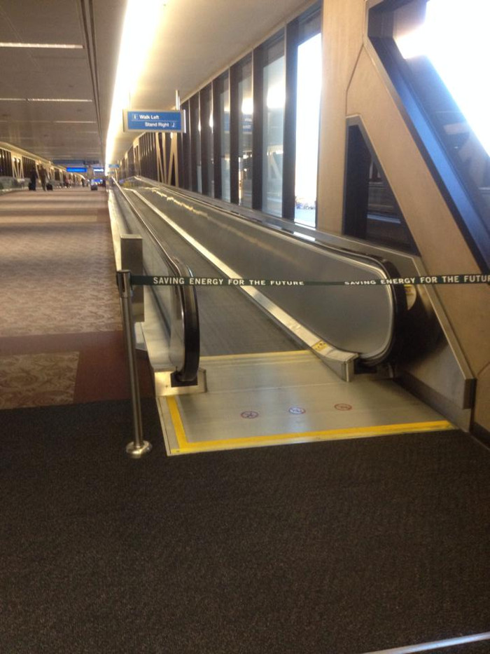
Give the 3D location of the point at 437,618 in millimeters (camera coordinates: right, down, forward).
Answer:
(736, 1111, 2215)

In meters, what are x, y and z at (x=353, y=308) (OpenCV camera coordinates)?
(0.92, -0.16, 4.93)

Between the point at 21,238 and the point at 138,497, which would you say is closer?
the point at 138,497

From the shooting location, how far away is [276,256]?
703cm

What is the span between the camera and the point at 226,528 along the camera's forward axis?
9.11ft

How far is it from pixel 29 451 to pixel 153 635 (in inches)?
68.1

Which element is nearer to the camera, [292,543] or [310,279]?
[292,543]

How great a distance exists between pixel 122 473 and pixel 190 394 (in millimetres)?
1240

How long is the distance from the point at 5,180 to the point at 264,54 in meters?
32.8

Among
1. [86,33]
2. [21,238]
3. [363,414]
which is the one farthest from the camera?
[21,238]

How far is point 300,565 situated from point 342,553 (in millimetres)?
215

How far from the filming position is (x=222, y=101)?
16.8 m

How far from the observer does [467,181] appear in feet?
13.7

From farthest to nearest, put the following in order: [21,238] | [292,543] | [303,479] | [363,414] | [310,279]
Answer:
[21,238] → [310,279] → [363,414] → [303,479] → [292,543]

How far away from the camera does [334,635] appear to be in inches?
84.1

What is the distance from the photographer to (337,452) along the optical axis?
3.51 m

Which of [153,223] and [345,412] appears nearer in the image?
[345,412]

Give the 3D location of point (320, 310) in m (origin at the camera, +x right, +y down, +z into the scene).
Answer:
(0.74, -0.16, 5.66)

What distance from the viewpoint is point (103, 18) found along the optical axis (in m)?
9.01

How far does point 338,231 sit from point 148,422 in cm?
396

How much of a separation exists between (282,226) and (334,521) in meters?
5.40

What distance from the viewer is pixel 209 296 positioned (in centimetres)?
781

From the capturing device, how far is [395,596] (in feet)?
7.64
